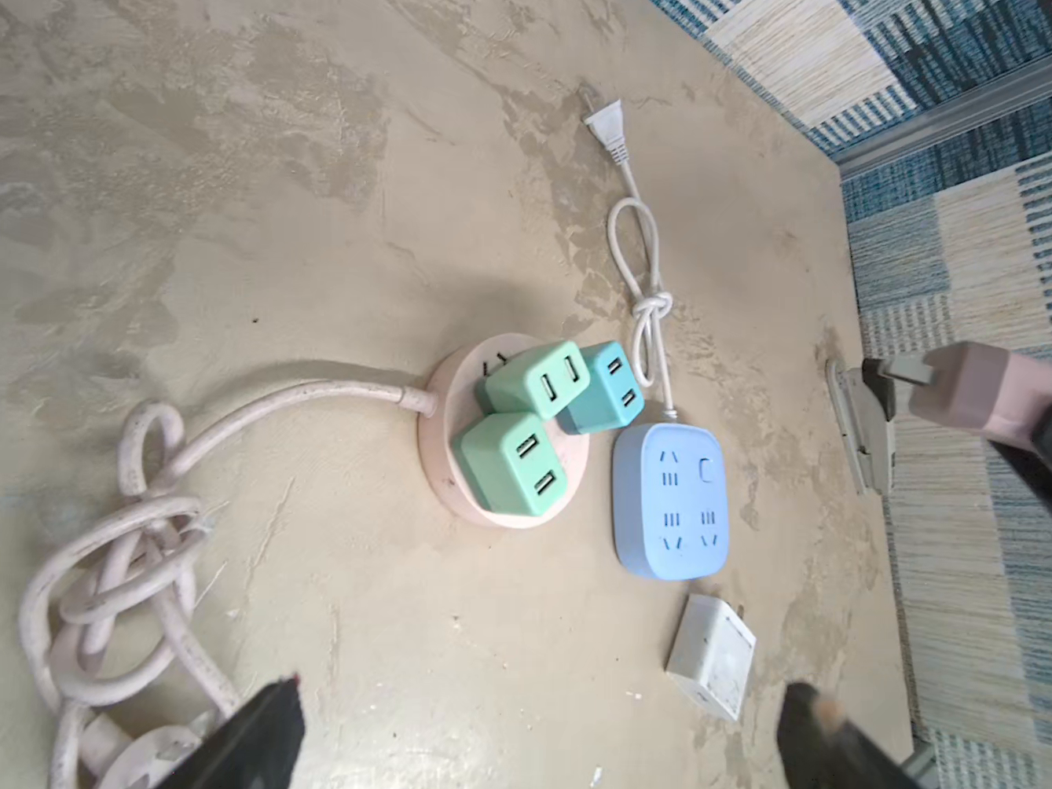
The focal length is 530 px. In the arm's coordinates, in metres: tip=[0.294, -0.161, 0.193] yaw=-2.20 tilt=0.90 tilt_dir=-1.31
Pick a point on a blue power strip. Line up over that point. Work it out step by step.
Blue power strip: at (668, 459)
Where the gripper would land: (276, 540)
Gap right in the image ≈ 0.240 m
Gap up in the image ≈ 0.032 m
Image right, in the arm's axes = (cos(yaw), sin(yaw)) = (cos(-2.20), sin(-2.20)) = (-0.589, -0.808)
Image up, in the arm's axes = (-sin(yaw), cos(yaw)) = (0.808, -0.589)
Move = gap right × image right + gap up × image up = 0.240 × (-0.589, -0.808) + 0.032 × (0.808, -0.589) = (-0.116, -0.213) m
New position = tip + move = (0.294, -0.161) + (-0.116, -0.213) = (0.178, -0.374) m
Distance to move = √((-0.116)² + (-0.213)²) = 0.243 m
Lined up before the move (within 0.02 m)? 0.243 ≥ 0.02, so no
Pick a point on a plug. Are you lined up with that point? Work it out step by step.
Plug: at (610, 403)
Where the gripper would land: (276, 540)
Gap right in the image ≈ 0.137 m
Gap up in the image ≈ 0.059 m
Image right, in the arm's axes = (cos(yaw), sin(yaw)) = (cos(-2.20), sin(-2.20)) = (-0.589, -0.808)
Image up, in the arm's axes = (-sin(yaw), cos(yaw)) = (0.808, -0.589)
Move = gap right × image right + gap up × image up = 0.137 × (-0.589, -0.808) + 0.059 × (0.808, -0.589) = (-0.033, -0.145) m
New position = tip + move = (0.294, -0.161) + (-0.033, -0.145) = (0.261, -0.306) m
Distance to move = √((-0.033)² + (-0.145)²) = 0.149 m
Lined up (within 0.02 m)? 0.149 ≥ 0.02, so no
